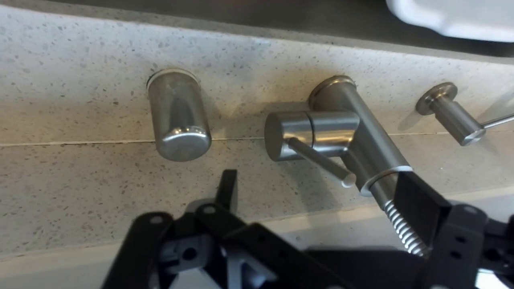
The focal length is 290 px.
**Question:** If this photo were printed on thin paper and viewed from the back against a light, which side would the dispenser be on, right or left?
**Answer:** left

**Question:** If an editor dragged the two together until they overlapped, respecting occlusion by depth, which of the dispenser or the thin lever handle would stay fully visible?
**Answer:** the thin lever handle

**Question:** Does a rightward nudge carry the dispenser away from the centre or toward the centre of the image?
**Answer:** away from the centre

**Question:** If the short metal cap at column 178, row 120 slides left in the image, does the sideways gap between it and the thin lever handle get smaller?
**Answer:** no

**Question:** Suppose the thin lever handle gets towed away from the short metal cap at column 178, row 120. Which side of the thin lever handle is at the front, right or left?
**Answer:** right

**Question:** If depth keying removed only the more distant of the dispenser and the thin lever handle, would the thin lever handle stay in the picture?
**Answer:** yes

